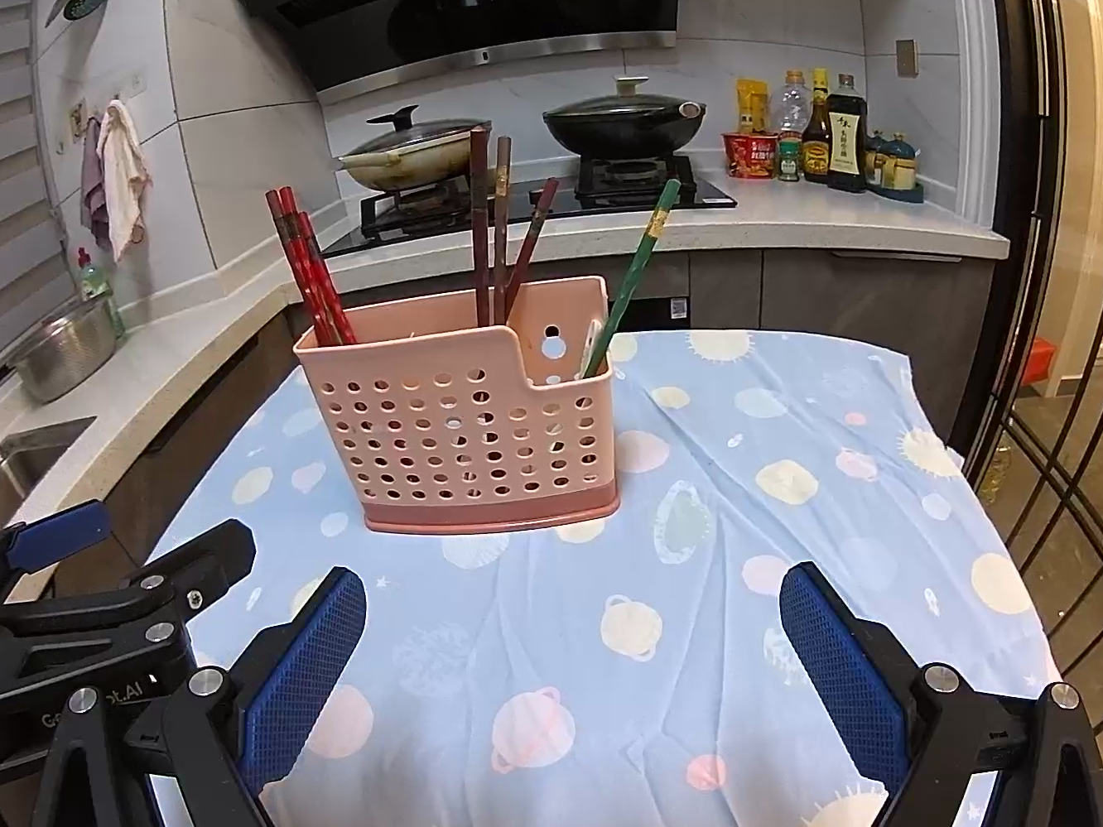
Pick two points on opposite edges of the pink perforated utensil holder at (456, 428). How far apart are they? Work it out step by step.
Real size ~ 15.9 cm
Edges: (446, 293), (474, 531)
Apparent size = sqrt((474 - 446)**2 + (531 - 293)**2) = 240 px
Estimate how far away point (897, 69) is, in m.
0.809
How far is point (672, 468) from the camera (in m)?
0.370
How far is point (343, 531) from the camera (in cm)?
34.8
